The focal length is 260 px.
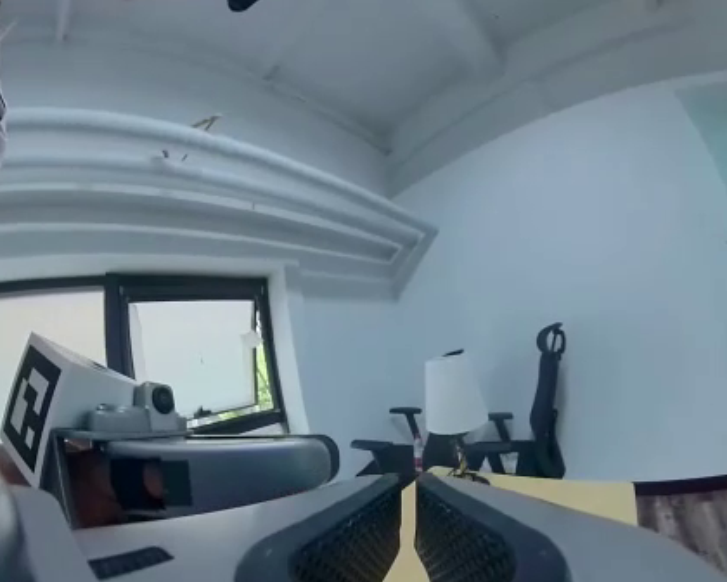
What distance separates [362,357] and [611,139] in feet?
7.072

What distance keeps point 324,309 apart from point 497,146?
1648 mm

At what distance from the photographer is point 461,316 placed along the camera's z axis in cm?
174.7

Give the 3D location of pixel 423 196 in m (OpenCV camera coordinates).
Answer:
(0.462, -0.775, 2.086)

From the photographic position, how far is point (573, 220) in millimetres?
1248

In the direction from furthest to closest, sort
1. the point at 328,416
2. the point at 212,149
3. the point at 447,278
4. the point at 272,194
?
the point at 447,278 → the point at 328,416 → the point at 272,194 → the point at 212,149

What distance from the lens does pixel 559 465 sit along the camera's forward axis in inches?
33.96

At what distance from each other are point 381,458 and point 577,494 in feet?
3.391

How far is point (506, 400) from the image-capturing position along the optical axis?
142.6 centimetres

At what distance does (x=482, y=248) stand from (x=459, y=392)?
138.9 cm

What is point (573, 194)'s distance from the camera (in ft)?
4.112

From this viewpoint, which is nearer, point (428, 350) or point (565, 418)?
point (565, 418)

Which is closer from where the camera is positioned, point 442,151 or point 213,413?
point 213,413

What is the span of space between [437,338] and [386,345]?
396mm

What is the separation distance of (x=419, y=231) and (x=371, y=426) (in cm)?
150.0

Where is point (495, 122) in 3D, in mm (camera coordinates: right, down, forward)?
(928, -1319, 1722)

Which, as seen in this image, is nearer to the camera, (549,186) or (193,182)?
(193,182)

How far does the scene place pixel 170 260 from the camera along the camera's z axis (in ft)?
4.186

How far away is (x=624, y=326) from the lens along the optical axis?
985 millimetres

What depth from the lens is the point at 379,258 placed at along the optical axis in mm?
2230

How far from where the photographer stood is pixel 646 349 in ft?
2.872

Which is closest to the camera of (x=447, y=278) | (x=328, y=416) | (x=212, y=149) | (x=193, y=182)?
(x=212, y=149)

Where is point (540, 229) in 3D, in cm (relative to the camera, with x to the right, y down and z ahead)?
(105.4, -42.0, 139.2)
